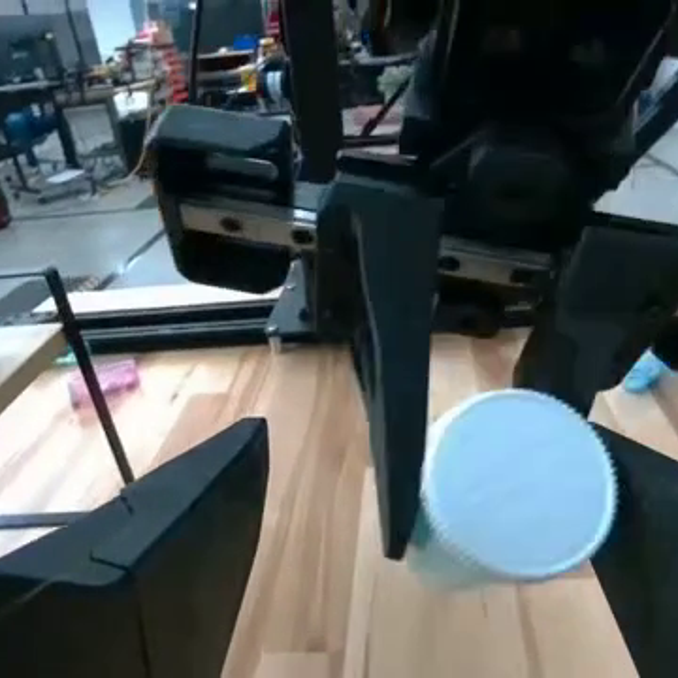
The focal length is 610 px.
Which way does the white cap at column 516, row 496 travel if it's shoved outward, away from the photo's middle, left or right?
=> right
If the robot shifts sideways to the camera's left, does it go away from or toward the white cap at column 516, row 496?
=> away from
